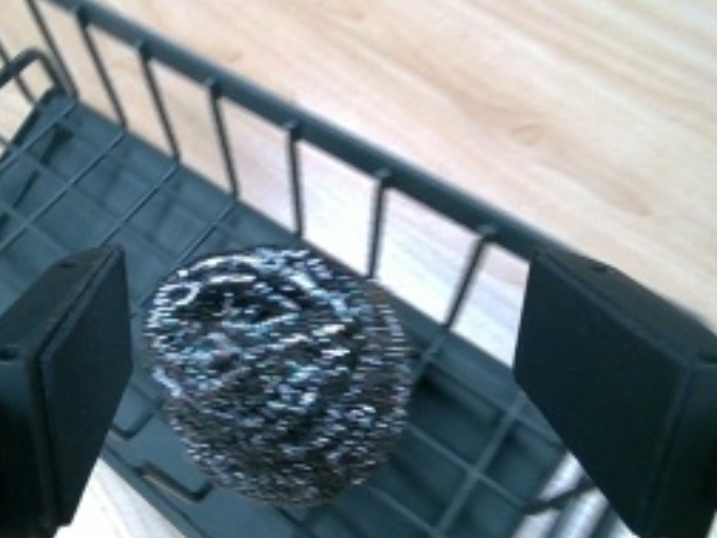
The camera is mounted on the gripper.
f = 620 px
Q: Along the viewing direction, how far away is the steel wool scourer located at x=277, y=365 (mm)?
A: 123 mm
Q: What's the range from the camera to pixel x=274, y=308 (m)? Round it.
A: 0.13 m
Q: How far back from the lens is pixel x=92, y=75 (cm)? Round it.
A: 30 cm
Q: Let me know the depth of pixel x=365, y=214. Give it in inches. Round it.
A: 10 in
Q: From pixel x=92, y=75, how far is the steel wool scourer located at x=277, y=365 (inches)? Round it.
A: 9 in
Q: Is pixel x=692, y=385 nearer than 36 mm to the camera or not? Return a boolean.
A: False
